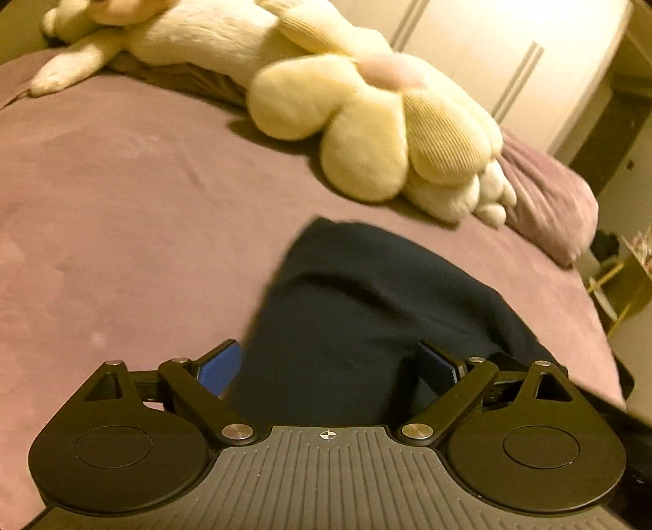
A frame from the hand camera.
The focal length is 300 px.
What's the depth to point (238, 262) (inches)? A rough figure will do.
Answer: Around 12 inches.
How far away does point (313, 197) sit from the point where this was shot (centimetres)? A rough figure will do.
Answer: Around 45 centimetres.
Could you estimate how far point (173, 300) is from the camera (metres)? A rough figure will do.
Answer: Around 0.25 metres.
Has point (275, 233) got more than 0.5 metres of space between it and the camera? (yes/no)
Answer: No.
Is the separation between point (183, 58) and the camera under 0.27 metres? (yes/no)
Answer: No.
